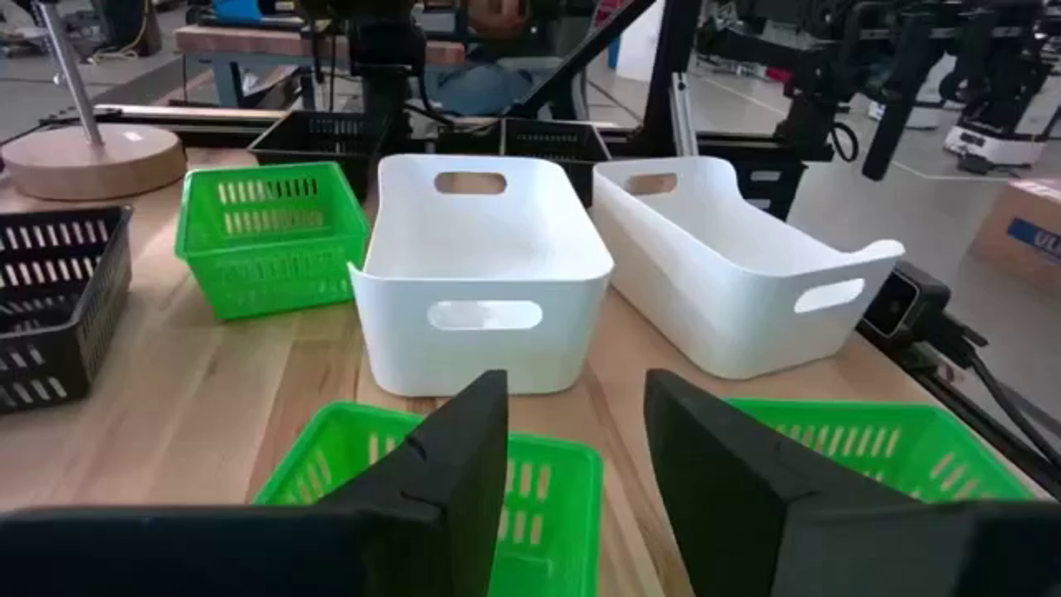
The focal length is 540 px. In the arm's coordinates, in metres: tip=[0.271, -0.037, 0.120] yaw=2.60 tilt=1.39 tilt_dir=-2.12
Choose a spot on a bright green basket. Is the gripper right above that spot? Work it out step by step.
Bright green basket: at (904, 441)
Where the gripper would land: below the image
Gap right in the image ≈ 0.172 m
Gap up in the image ≈ 0.099 m
Image right, in the arm's axes = (cos(yaw), sin(yaw)) = (cos(2.60), sin(2.60)) = (-0.857, 0.516)
Image up, in the arm's axes = (-sin(yaw), cos(yaw)) = (-0.516, -0.857)
Move = gap right · image right + gap up · image up = 0.172 · (-0.857, 0.516) + 0.099 · (-0.516, -0.857) = (-0.198, 0.004) m
Target = tip + move = (0.271, -0.037) + (-0.198, 0.004) = (0.073, -0.033) m
Distance to move = √((-0.198)² + 0.004²) = 0.198 m
Lined up (within 0.02 m)? 0.198 ≥ 0.02, so no
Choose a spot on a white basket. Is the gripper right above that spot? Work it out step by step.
White basket: at (753, 296)
Where the gripper would land: below the image
Gap right in the image ≈ 0.119 m
Gap up in the image ≈ 0.179 m
Image right, in the arm's axes = (cos(yaw), sin(yaw)) = (cos(2.60), sin(2.60)) = (-0.857, 0.516)
Image up, in the arm's axes = (-sin(yaw), cos(yaw)) = (-0.516, -0.857)
Move = gap right · image right + gap up · image up = 0.119 · (-0.857, 0.516) + 0.179 · (-0.516, -0.857) = (-0.194, -0.092) m
Target = tip + move = (0.271, -0.037) + (-0.194, -0.092) = (0.077, -0.129) m
Distance to move = √((-0.194)² + (-0.092)²) = 0.215 m
Lined up (within 0.02 m)? 0.215 ≥ 0.02, so no
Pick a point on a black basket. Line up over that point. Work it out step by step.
Black basket: at (63, 247)
Where the gripper would land: below the image
Gap right in the image ≈ -0.315 m
Gap up in the image ≈ 0.235 m
Image right, in the arm's axes = (cos(yaw), sin(yaw)) = (cos(2.60), sin(2.60)) = (-0.857, 0.516)
Image up, in the arm's axes = (-sin(yaw), cos(yaw)) = (-0.516, -0.857)
Move = gap right · image right + gap up · image up = -0.315 · (-0.857, 0.516) + 0.235 · (-0.516, -0.857) = (0.149, -0.364) m
Target = tip + move = (0.271, -0.037) + (0.149, -0.364) = (0.420, -0.401) m
Distance to move = √(0.149² + (-0.364)²) = 0.393 m
Lined up to begin with (within 0.02 m)? 0.393 ≥ 0.02, so no
